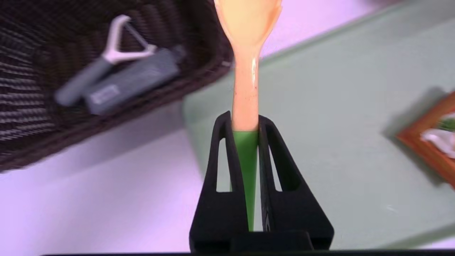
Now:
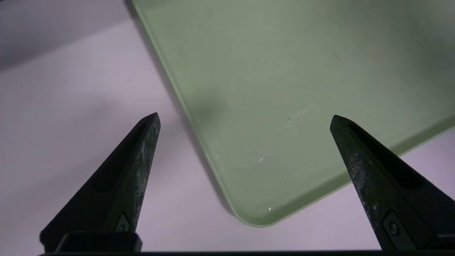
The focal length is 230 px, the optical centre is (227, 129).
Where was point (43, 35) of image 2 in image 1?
[133, 137]
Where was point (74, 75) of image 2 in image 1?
[146, 162]
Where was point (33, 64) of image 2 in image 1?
[126, 154]
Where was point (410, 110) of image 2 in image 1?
[417, 209]
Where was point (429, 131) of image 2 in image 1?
[443, 233]
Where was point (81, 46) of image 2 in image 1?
[152, 144]
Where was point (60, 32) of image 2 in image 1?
[142, 136]
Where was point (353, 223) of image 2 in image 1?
out of view
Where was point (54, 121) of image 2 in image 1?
[131, 189]
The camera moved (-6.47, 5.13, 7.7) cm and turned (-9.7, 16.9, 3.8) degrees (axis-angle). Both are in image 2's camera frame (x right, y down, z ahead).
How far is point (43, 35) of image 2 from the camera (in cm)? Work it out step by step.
In image 1: (133, 137)
Lens distortion: small
Without the rotation = (133, 137) rotated by (9.7, -16.9, -3.8) degrees = (38, 105)
Parallax in y = 105 - 35 = 70 px
Pixels from centre = 105 - 129 = -24 px
Depth = (focal length · move down - pixels from centre · move ahead) / parallax = (230 · 5.13 - (-24) · 7.7) / 70 = (1179.9 - (-184.8)) / 70 = 1364.7 / 70 = 19.5 cm
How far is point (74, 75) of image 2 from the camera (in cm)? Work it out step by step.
In image 1: (146, 162)
Lens distortion: small
Without the rotation = (146, 162) rotated by (9.7, -16.9, -3.8) degrees = (61, 133)
Parallax in y = 133 - 75 = 58 px
Pixels from centre = 133 - 129 = 4 px
Depth = (focal length · move down - pixels from centre · move ahead) / parallax = (230 · 5.13 - 4 · 7.7) / 58 = (1179.9 - 30.8) / 58 = 1149.1 / 58 = 19.8 cm
